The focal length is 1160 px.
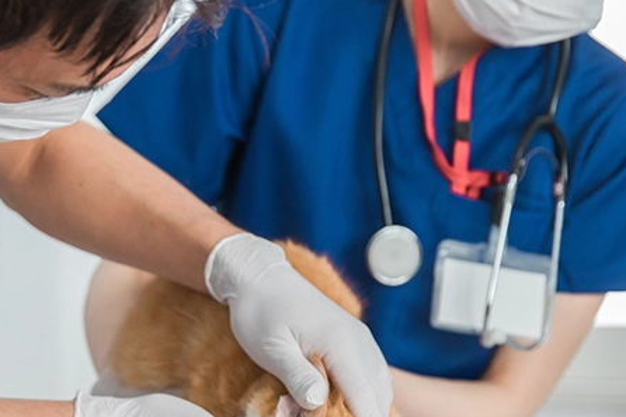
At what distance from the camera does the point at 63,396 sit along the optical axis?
2487 millimetres

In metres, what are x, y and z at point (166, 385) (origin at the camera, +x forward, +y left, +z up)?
(1.27, 0.16, -0.20)

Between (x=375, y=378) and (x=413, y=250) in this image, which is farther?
(x=413, y=250)

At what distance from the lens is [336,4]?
1.51 m

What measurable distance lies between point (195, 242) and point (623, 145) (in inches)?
22.9

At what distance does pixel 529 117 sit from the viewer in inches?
57.6

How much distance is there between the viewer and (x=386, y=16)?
4.86ft

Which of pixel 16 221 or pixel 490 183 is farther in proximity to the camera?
pixel 16 221

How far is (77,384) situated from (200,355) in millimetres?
1385

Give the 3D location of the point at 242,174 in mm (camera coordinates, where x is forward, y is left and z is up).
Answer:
(1477, 90, 43)

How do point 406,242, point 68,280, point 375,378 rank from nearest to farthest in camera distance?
point 375,378, point 406,242, point 68,280

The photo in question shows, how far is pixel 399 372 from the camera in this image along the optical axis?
4.38 ft

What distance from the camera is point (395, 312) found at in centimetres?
141

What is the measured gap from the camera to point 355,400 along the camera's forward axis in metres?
1.07

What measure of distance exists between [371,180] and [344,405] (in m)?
0.42

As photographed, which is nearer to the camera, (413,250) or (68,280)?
(413,250)

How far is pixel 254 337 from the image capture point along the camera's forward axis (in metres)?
1.12

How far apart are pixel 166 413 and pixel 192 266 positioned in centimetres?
21

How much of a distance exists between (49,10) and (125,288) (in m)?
0.83

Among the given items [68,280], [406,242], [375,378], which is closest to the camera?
[375,378]

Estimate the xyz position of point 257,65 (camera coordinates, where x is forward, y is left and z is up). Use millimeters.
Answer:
(1477, 71, 179)

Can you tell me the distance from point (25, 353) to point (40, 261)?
21 cm

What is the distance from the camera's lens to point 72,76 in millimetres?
773
